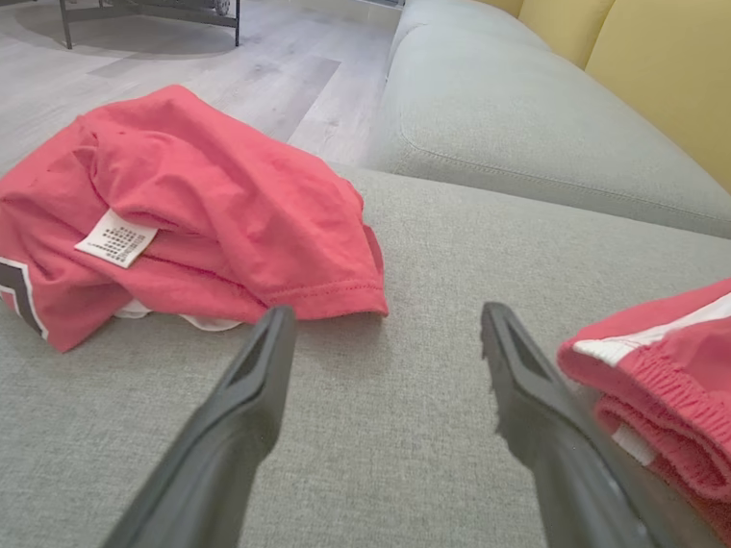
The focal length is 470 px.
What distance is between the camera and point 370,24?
284.3 centimetres

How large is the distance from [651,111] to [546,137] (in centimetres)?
48.0

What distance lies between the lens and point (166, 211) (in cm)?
22.5

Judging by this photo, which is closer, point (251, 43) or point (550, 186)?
point (550, 186)

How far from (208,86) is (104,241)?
1488 mm

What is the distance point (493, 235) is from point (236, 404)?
1.011ft

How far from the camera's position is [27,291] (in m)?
0.213

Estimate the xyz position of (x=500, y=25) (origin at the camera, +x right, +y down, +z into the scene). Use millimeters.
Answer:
(467, -863, 1556)

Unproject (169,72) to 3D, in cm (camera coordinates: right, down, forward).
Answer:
(-66.2, -68.1, 156.0)

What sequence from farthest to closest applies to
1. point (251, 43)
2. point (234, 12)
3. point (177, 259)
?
point (234, 12), point (251, 43), point (177, 259)

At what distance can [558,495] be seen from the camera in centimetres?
6.8

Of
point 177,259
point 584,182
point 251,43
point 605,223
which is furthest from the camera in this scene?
point 251,43

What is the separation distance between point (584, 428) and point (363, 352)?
178 millimetres

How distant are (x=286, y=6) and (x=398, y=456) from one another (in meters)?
3.208

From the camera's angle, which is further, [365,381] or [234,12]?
[234,12]

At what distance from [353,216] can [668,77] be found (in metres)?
0.993

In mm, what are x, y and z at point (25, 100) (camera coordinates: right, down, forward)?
(-905, -461, 1227)

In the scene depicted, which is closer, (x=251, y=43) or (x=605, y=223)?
(x=605, y=223)

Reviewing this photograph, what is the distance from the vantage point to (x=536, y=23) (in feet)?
5.982

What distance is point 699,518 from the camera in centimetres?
19.8

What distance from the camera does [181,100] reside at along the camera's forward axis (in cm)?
27.8

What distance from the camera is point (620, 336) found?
22.2 centimetres

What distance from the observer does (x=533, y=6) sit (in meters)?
1.915
